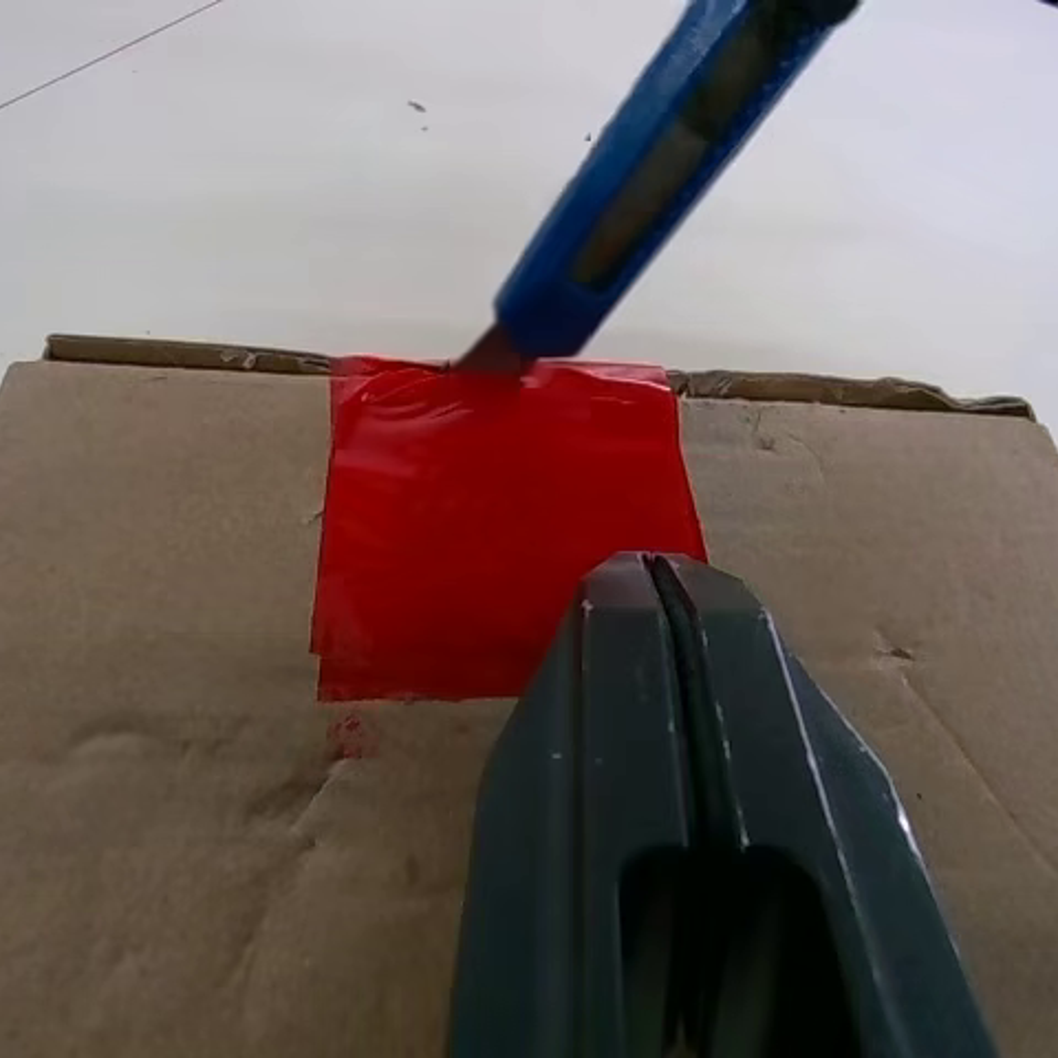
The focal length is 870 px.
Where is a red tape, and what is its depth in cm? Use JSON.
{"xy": [481, 490], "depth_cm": 11.0}
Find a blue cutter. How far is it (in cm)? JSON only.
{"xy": [735, 54], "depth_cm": 8.7}
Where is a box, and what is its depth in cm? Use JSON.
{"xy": [137, 860], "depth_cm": 7.8}
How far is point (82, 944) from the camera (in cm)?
7.2
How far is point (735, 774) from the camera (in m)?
0.062
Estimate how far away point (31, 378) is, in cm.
11.1
